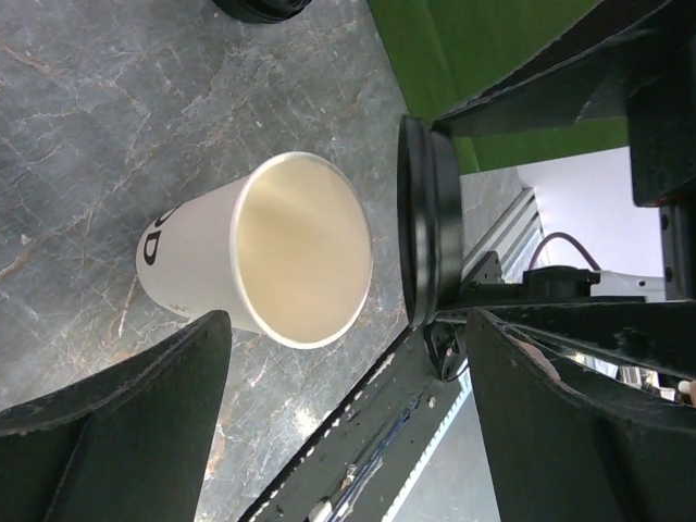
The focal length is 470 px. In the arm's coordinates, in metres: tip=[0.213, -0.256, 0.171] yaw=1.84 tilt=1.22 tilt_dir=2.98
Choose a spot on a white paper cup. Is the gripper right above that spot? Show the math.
White paper cup: pixel (305, 265)
Spot straight below the gripper: (123, 325)
Offset right in the picture: about 0.060 m
Offset up in the picture: about 0.031 m
Picture right, in the arm's axes = (cos(yaw), sin(yaw)) = (cos(1.84), sin(1.84)) = (-0.266, 0.964)
Picture up, in the arm's axes = (-sin(yaw), cos(yaw)) = (-0.964, -0.266)
Move = offset right * picture right + offset up * picture up = 0.060 * (-0.266, 0.964) + 0.031 * (-0.964, -0.266) = (-0.046, 0.050) m
Target = tip + move = (0.213, -0.256) + (-0.046, 0.050) = (0.167, -0.206) m
Distance to move = sqrt((-0.046)^2 + 0.050^2) = 0.068 m
Lined up (within 0.02 m)? 0.068 >= 0.02, so no
